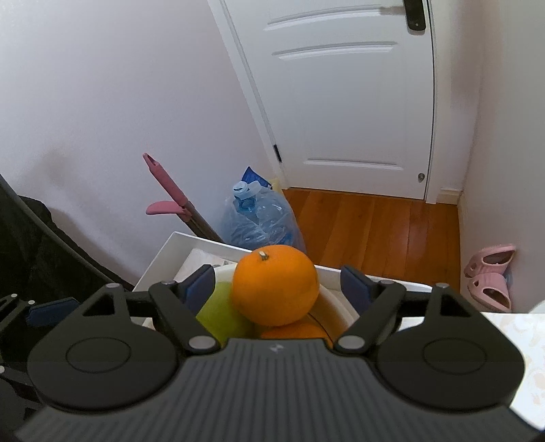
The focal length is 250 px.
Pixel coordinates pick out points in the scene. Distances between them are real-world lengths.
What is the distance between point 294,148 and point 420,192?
0.672m

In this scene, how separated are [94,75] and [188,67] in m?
0.371

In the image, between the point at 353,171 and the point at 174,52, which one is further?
the point at 353,171

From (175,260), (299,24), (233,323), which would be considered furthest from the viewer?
(299,24)

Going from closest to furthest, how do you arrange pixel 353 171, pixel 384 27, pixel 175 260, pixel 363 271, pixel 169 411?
pixel 169 411, pixel 175 260, pixel 384 27, pixel 363 271, pixel 353 171

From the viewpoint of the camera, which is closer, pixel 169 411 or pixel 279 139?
pixel 169 411

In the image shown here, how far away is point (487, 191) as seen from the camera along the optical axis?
63.1 cm

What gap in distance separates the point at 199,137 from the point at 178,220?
0.315 metres

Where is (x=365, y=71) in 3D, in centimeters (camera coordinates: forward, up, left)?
(80.4, 51.0, -33.4)

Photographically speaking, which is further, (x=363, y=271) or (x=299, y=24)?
(x=363, y=271)

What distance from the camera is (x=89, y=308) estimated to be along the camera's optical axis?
64mm

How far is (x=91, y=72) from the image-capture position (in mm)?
470

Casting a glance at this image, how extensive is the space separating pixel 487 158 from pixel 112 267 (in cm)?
126.0

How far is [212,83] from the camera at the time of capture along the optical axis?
2.950ft

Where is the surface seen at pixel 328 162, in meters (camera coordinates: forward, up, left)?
(1.219, 0.231, -0.263)

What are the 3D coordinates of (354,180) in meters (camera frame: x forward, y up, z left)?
(1.240, 0.145, -0.398)

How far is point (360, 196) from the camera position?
4.201ft

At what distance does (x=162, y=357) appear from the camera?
0.156 ft

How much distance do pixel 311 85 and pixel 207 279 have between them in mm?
996

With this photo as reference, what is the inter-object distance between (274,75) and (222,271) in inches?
38.19

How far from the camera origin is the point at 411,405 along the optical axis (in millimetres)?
33

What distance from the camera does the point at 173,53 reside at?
2.301 feet

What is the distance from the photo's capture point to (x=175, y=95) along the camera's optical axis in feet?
2.478
